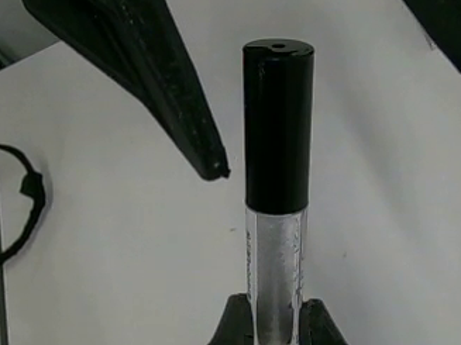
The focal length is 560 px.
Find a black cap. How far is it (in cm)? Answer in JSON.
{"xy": [277, 64], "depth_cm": 10.1}
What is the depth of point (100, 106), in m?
0.54
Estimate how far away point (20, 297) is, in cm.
46.8
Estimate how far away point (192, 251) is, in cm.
44.2
